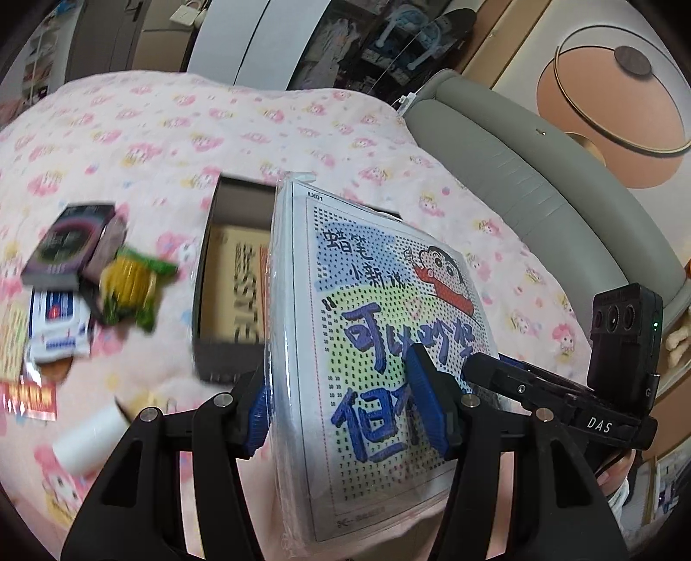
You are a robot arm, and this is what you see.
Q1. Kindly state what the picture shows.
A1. The picture shows a black gripper grasping a plastic-wrapped cartoon sheet over a bed on which an open box and assorted small items are placed.

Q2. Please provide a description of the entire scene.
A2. A black gripper with blue inner pads holds a plastic-wrapped sheet bearing a cartoon figure and Chinese characters above a bed with pink cartoon-print bedding. An open dark box and several small items, including a white cylinder and colourful packets, lie on the bed. A grey padded headboard stands to the right, and a second black device marked "DAS" is also visible on that side.

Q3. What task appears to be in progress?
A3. The gripper appears to be moving a plastic-wrapped cartoon sheet into or out of the open box on the bed.

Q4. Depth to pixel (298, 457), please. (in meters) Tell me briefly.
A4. Depth: 0.079 m.

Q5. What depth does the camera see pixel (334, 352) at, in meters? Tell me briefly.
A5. 0.106 m.

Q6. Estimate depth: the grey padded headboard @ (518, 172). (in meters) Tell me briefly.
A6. 0.749 m.

